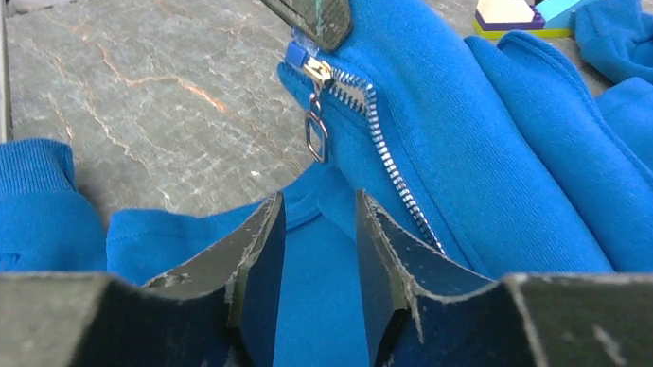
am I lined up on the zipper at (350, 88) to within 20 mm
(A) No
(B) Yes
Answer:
A
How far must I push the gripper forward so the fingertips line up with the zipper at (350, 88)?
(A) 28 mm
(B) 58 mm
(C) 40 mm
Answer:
A
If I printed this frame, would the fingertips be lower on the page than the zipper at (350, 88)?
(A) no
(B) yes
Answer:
B
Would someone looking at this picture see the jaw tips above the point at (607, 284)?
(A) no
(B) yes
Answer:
B
